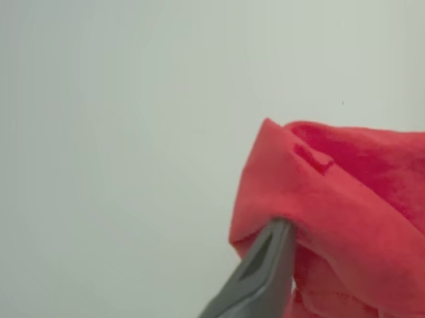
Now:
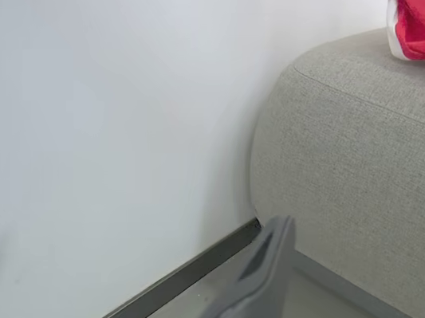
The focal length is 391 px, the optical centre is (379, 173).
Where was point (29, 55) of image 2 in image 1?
out of view
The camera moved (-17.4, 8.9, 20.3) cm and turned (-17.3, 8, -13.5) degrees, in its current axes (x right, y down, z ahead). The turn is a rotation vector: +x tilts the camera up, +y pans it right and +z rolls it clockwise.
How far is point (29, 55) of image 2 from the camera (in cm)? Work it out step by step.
Same point in image 1: out of view, so can't triangulate
Estimated depth ≈ 27.8 cm
